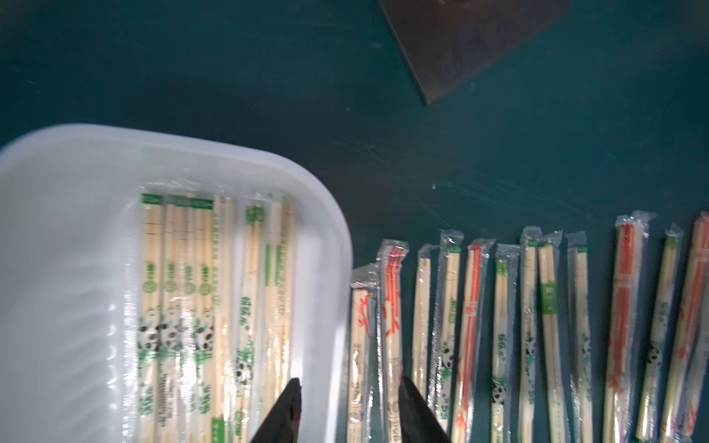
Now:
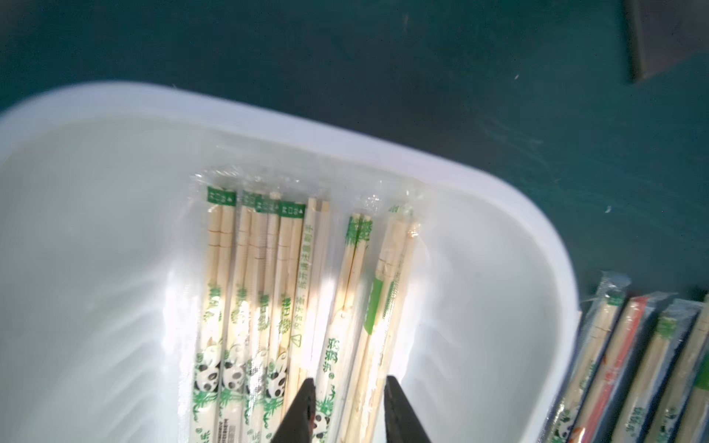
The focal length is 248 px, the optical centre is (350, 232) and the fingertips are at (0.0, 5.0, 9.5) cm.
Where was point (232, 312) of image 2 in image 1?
[165, 283]
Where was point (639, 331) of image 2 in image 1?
[483, 272]
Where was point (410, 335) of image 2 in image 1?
[304, 291]
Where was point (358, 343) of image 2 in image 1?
[264, 299]
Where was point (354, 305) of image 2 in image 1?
[258, 269]
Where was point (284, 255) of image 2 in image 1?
[200, 236]
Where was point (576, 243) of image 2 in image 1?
[417, 211]
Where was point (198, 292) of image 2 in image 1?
[137, 269]
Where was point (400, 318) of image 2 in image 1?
[294, 275]
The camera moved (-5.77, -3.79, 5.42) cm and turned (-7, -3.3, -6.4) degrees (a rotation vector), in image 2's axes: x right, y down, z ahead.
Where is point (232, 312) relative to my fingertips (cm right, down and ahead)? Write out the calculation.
In image 1: (165, 283)
Lens distortion: small
With the camera's turn undone = (165, 283) rotated by (7, 3.3, 6.4) degrees = (186, 232)
Disparity in y = 232 - 312 = -80 px
Pixels from centre = 232 - 232 = 0 px
Depth = (focal length · move down - pixels from centre · move ahead) / disparity = (248 · (-3.79) - 0 · 5.42) / (-80) = (-939.92 - 0) / (-80) = -939.92 / (-80) = 11.7 cm
Right of the camera ≈ -5.6 cm
Down from the camera ≈ 3.6 cm
From the fingertips = (right, down, depth) - fingertips = (-5.6, 3.6, 11.7) - (0.0, 5.0, 9.5) = (-5.6, -1.4, 2.2) cm
Between the fingers? no
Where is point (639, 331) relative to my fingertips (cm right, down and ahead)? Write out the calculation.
In image 1: (483, 272)
Lens distortion: small
With the camera's turn undone = (483, 272) rotated by (7, 3.3, 6.4) degrees = (496, 258)
Disparity in x = 496 - 639 = -143 px
Pixels from centre = 496 - 350 = 146 px
Depth = (focal length · move right - pixels from centre · move ahead) / disparity = (248 · (-5.77) - 146 · 5.42) / (-143) = (-1430.96 - 791.32) / (-143) = -2222.28 / (-143) = 15.5 cm
Right of the camera ≈ 18.2 cm
Down from the camera ≈ 5.8 cm
From the fingertips = (right, down, depth) - fingertips = (18.2, 5.8, 15.5) - (0.0, 5.0, 9.5) = (18.2, 0.8, 6.0) cm
Between the fingers? no
